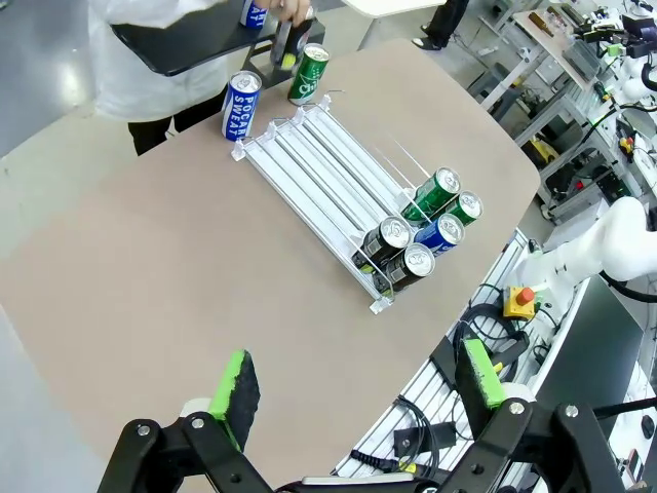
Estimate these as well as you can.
Judging from the image, how far is the spot at pixel (556, 307) from the spot at pixel (395, 434)? In centimetres, please. -> 57.5 cm
Could you estimate how far the spot at pixel (556, 307) is from the camera? In centimetres, please. -> 90.1 cm
Report the depth value at the spot at pixel (300, 363). In centimetres, please. -> 55.8 cm
